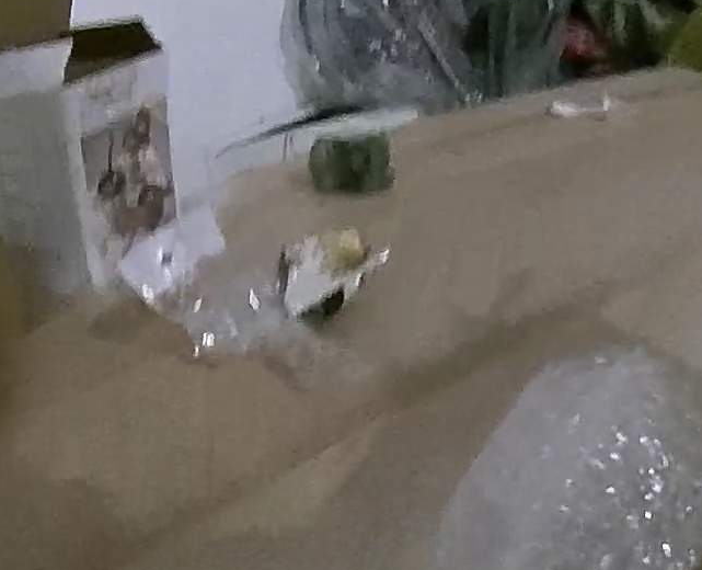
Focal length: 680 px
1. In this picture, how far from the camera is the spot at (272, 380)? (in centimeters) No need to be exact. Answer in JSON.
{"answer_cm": 27}
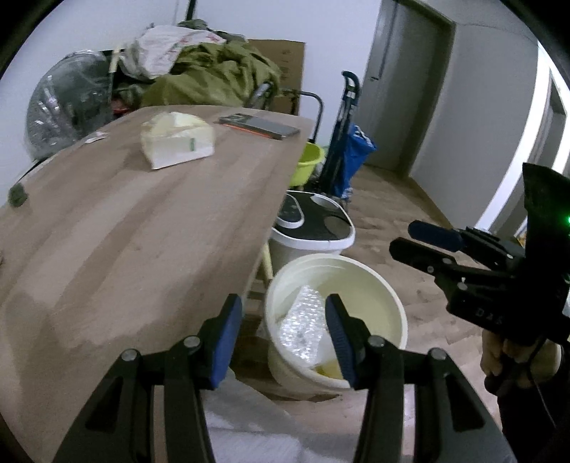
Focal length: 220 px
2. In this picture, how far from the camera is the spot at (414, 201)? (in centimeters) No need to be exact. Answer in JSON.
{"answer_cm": 196}
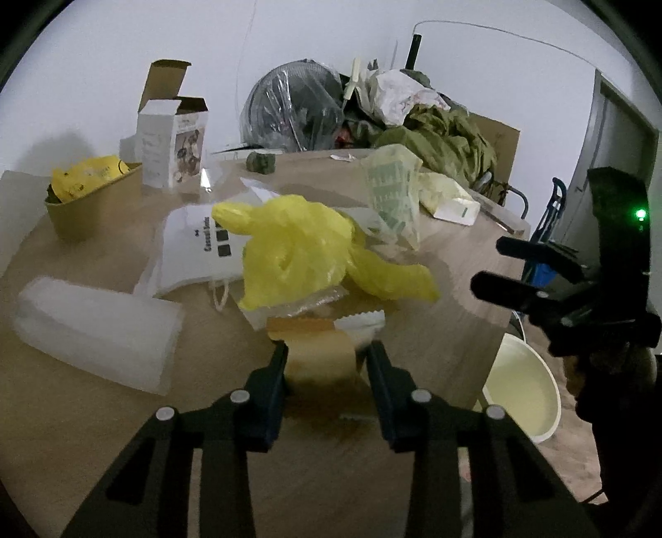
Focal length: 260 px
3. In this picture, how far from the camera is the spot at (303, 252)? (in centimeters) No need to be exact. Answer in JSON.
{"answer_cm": 15}
